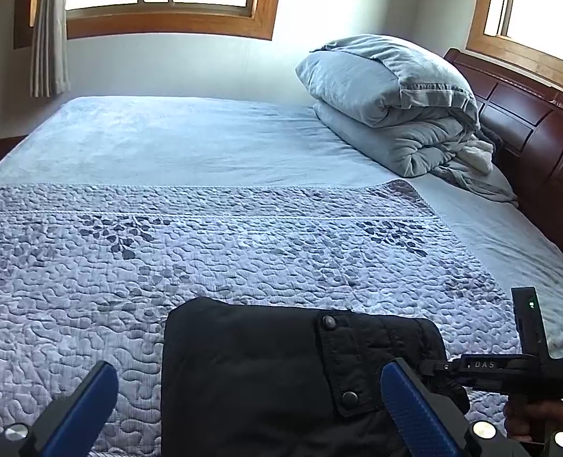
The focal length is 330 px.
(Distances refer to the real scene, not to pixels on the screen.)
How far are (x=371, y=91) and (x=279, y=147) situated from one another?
0.39m

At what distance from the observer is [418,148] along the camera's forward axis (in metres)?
1.11

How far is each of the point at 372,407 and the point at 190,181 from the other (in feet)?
2.26

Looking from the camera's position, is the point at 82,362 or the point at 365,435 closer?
the point at 365,435

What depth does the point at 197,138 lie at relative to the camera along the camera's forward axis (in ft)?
3.51

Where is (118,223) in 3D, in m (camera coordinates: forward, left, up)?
(0.591, 0.316, 0.016)

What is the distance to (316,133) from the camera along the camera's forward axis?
1.30 meters

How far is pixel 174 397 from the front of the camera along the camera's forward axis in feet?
0.90

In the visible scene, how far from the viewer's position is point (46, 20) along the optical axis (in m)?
1.24

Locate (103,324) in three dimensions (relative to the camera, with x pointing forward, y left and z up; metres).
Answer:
(0.381, 0.237, -0.124)

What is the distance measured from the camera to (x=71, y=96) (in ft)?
5.43

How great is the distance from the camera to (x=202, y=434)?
236mm

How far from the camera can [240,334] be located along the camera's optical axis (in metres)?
0.32

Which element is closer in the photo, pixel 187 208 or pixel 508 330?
pixel 508 330

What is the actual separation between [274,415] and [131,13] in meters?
2.19

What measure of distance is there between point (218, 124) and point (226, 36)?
0.98m

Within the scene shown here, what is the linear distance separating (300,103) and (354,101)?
1.10m

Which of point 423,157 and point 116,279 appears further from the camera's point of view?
point 423,157

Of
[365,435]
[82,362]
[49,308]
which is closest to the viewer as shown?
[365,435]

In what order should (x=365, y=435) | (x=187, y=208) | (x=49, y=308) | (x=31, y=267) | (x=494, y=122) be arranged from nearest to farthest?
(x=365, y=435), (x=49, y=308), (x=31, y=267), (x=187, y=208), (x=494, y=122)

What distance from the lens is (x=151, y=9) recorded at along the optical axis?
1.60 metres

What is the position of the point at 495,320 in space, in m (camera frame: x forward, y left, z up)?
(0.536, -0.430, -0.165)

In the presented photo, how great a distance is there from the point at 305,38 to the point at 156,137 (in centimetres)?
143.2
